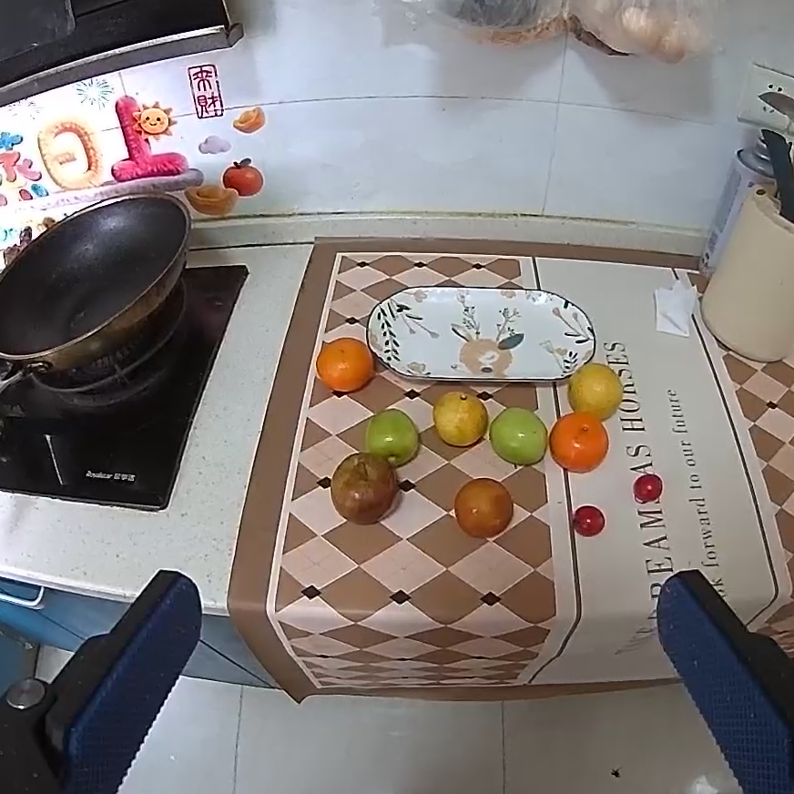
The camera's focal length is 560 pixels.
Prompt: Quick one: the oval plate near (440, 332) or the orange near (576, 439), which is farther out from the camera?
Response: The oval plate.

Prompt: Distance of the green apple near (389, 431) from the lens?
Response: 559 mm.

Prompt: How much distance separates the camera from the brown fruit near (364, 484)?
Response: 505 mm.

